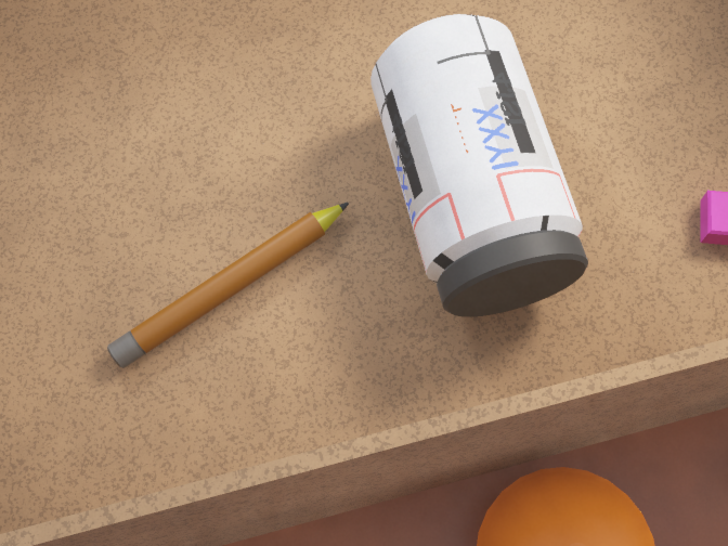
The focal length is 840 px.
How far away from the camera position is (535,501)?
35.1 centimetres

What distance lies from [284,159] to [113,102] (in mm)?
112

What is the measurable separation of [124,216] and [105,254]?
0.02 meters

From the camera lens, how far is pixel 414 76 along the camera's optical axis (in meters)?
0.41

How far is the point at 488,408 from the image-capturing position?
0.854 feet

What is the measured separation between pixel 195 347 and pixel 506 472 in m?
0.17

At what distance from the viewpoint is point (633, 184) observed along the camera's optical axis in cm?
46.1

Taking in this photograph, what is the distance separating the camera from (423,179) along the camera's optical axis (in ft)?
1.32

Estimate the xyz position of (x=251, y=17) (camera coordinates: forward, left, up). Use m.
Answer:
(0.517, 0.069, 0.156)

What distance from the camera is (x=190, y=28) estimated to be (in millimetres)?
518

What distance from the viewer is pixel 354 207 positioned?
0.47 metres

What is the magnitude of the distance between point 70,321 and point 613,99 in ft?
1.08

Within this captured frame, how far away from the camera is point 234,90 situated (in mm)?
501

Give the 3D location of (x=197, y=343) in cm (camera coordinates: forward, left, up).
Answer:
(45.0, 8.8, -3.8)

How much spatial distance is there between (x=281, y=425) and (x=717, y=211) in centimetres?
25.3

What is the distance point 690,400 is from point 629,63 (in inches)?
8.91

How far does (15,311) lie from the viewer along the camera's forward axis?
464 mm

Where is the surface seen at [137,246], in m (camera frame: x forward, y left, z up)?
(0.472, 0.126, 0.015)
